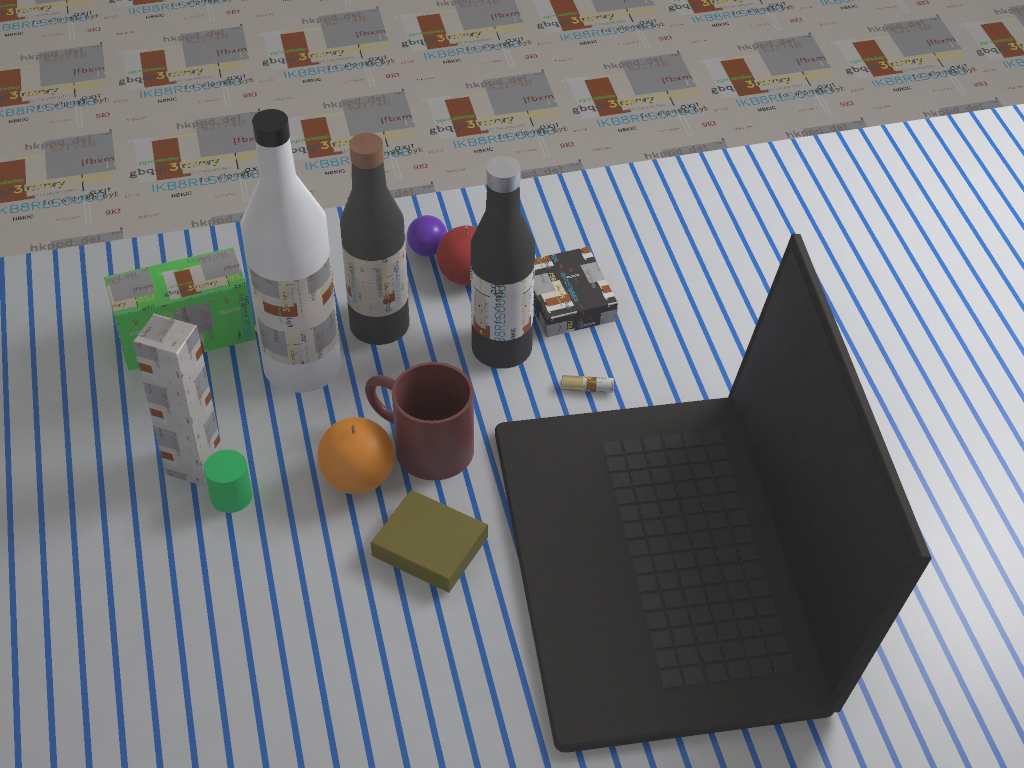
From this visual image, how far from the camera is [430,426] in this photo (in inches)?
54.14

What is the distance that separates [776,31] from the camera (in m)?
3.033

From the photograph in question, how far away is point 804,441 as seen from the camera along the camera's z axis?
1.313 meters

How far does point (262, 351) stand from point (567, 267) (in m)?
0.321

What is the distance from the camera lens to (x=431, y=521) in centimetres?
137.5

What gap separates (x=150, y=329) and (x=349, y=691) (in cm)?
34.5

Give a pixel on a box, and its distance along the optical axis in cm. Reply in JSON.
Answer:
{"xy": [571, 293], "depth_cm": 155.6}

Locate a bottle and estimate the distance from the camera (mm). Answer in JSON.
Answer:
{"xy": [502, 272], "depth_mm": 1428}

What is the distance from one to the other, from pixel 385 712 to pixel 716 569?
1.021 feet

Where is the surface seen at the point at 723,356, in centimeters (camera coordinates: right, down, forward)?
(20.9, -2.7, 154.0)

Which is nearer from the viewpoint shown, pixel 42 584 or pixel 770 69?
pixel 42 584

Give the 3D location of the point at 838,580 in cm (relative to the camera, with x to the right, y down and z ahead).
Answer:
(26.1, 15.7, 124.9)

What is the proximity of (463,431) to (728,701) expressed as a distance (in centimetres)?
33.4

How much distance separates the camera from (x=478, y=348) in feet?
4.985

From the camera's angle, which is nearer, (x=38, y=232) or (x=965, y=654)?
(x=965, y=654)

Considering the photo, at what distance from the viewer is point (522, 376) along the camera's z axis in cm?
151.9

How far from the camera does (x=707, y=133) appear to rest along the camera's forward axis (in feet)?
9.266

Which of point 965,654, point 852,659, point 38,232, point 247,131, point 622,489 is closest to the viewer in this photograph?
point 852,659

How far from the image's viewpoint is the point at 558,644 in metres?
1.303
